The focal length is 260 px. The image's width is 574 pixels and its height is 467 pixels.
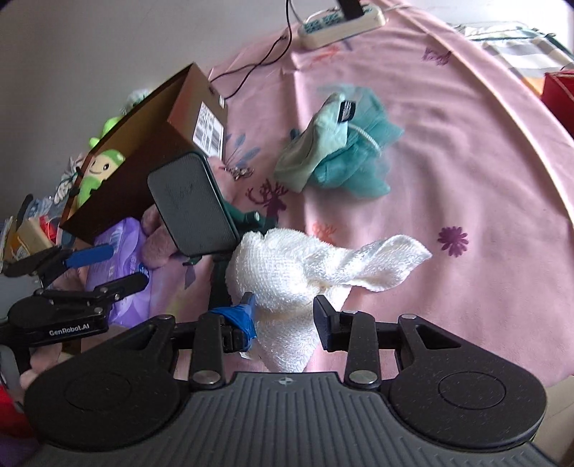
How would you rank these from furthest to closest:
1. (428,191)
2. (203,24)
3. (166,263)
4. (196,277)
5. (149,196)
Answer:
1. (203,24)
2. (149,196)
3. (166,263)
4. (196,277)
5. (428,191)

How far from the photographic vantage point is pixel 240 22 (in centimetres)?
51.8

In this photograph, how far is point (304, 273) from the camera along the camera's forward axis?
0.495 ft

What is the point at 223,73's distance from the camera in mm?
547

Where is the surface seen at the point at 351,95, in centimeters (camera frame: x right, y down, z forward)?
(5.8, -12.7, 21.8)

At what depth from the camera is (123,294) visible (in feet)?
0.62

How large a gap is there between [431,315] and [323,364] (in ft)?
0.29

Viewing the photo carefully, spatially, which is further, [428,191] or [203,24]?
[203,24]

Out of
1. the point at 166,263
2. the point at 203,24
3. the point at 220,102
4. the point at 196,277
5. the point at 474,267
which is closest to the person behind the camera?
the point at 474,267

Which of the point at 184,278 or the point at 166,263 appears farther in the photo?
the point at 166,263

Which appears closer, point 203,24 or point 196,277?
point 196,277

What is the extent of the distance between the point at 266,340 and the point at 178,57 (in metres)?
0.75

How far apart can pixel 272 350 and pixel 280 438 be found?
0.338 feet

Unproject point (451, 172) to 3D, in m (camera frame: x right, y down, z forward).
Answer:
(0.145, -0.054, 0.202)

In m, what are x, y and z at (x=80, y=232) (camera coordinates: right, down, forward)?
(-0.355, -0.003, 0.357)

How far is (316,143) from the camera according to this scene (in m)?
0.21

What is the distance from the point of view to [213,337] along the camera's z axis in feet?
0.24

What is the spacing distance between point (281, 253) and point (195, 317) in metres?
0.15

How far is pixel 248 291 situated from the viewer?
0.15 metres

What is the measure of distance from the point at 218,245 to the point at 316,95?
0.26 meters

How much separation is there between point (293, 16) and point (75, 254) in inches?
27.21

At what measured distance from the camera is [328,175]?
220mm

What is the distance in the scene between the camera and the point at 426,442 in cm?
3.4
